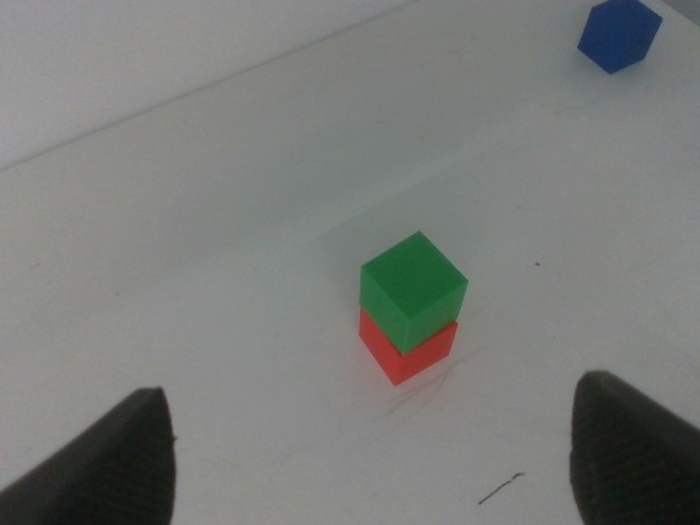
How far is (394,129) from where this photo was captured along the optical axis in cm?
64.6

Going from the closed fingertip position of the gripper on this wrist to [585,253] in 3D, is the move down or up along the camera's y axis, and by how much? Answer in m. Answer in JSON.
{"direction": "up", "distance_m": 0.037}

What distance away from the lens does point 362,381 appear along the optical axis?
0.497 m

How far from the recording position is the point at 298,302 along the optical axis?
0.537 m

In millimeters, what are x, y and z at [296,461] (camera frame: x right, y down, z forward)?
(-37, 140, 464)

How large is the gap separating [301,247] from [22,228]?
24.5cm

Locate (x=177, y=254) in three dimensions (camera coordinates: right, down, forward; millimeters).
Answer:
(-147, -7, 567)

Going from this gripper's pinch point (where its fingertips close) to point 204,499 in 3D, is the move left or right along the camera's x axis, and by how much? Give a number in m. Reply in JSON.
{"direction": "left", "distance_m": 0.105}

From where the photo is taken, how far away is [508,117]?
0.648 m

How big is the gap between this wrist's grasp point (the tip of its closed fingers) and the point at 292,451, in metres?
0.368

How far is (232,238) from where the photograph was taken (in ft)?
1.889

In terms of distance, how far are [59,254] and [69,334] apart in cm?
8.1

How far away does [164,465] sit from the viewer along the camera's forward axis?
0.113 metres

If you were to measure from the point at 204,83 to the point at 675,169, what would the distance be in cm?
46.2

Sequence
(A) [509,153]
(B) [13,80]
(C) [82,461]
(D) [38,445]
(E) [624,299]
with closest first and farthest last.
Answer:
(C) [82,461]
(D) [38,445]
(E) [624,299]
(B) [13,80]
(A) [509,153]

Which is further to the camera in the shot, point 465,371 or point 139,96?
point 139,96

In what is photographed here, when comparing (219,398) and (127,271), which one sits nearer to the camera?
(219,398)

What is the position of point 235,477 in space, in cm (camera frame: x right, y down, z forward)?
(-7.9, 14.9, 45.9)

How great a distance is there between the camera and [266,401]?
1.607ft

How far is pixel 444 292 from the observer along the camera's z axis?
40.9 cm

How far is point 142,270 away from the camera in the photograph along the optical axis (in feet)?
1.833

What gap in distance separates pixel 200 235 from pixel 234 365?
0.131m

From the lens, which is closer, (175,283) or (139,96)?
(175,283)

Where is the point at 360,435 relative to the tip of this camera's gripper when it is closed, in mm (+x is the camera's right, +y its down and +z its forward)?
(2, 95, 354)

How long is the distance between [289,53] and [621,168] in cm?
36.1

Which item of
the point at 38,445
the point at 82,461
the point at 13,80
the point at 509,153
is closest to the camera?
the point at 82,461

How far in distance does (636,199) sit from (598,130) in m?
0.087
